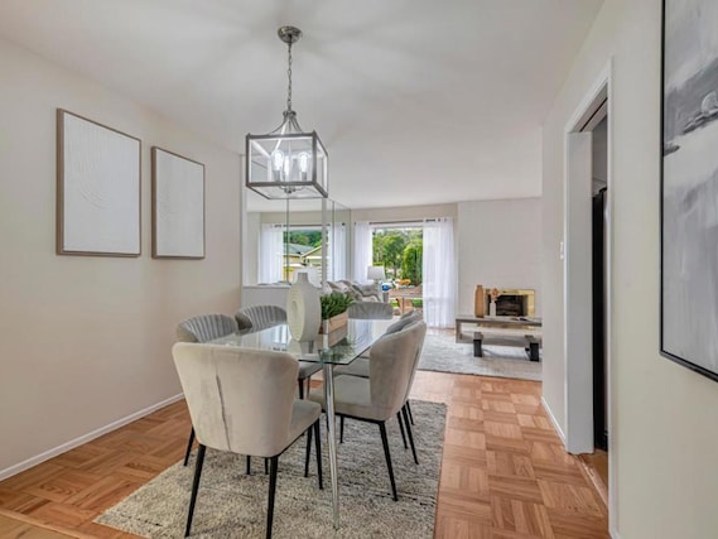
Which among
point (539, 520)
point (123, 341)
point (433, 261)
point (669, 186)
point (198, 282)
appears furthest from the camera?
point (433, 261)

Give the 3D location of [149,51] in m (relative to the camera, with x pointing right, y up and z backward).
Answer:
(-1.20, 1.25, -2.13)

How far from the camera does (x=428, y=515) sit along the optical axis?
1779 mm

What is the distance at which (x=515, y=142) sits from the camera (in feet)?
12.7

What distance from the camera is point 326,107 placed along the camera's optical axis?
2.96m

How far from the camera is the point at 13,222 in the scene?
205 centimetres

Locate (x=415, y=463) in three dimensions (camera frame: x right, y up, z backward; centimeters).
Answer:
(33, -113, -224)

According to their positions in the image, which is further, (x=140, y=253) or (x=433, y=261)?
(x=433, y=261)

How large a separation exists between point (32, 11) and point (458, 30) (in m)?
2.12

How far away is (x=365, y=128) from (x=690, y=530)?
3182 millimetres

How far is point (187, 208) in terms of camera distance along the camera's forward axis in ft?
10.9

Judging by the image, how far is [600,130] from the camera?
272 cm

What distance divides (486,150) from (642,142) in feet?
9.78

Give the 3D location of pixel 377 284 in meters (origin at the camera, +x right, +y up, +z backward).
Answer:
(0.37, -0.31, -7.86)

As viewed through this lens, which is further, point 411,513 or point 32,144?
point 32,144

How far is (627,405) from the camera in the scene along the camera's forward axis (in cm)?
152

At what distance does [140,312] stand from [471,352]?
4040 millimetres

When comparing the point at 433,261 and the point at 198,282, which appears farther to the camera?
the point at 433,261

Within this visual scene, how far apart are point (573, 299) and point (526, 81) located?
145 centimetres

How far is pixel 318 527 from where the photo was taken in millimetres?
1669

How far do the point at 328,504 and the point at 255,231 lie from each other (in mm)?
7595

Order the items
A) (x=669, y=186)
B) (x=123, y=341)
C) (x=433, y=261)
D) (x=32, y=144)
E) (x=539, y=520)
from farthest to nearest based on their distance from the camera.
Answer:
(x=433, y=261), (x=123, y=341), (x=32, y=144), (x=539, y=520), (x=669, y=186)

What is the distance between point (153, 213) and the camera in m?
2.98
